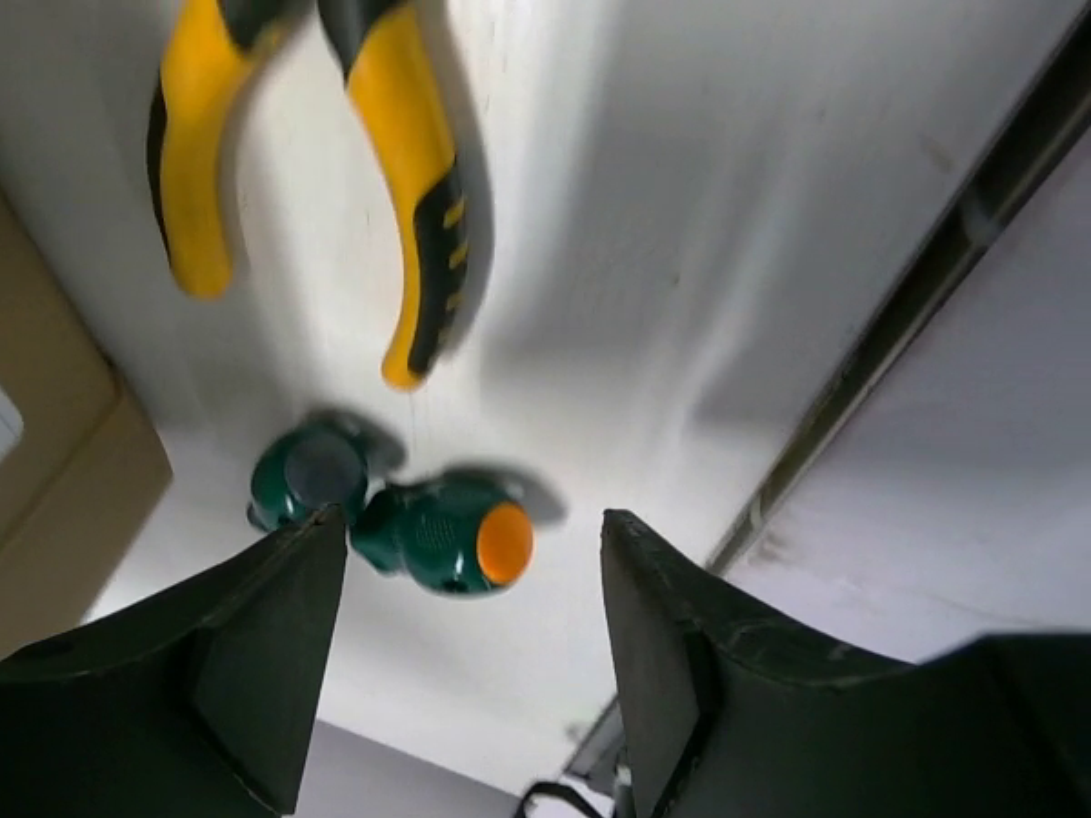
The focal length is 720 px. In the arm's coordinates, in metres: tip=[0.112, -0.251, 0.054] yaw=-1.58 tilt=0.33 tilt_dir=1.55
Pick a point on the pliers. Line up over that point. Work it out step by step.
Pliers: at (224, 37)
Going straight down, the gripper lands at: (531, 381)
Error right in the picture ≈ -0.049 m
Error up in the picture ≈ 0.081 m
Picture right, in the arm's axes = (cos(yaw), sin(yaw)) = (cos(-1.58), sin(-1.58)) = (-0.009, -1.000)
Picture up, in the arm's axes = (-sin(yaw), cos(yaw)) = (1.000, -0.009)
Move = error right × picture right + error up × picture up = -0.049 × (-0.009, -1.000) + 0.081 × (1.000, -0.009) = (0.081, 0.048) m
New position = tip + move = (0.112, -0.251) + (0.081, 0.048) = (0.193, -0.203) m
Distance to move = √(0.081² + 0.048²) = 0.094 m
Lined up before the move (within 0.02 m)? 0.094 ≥ 0.02, so no
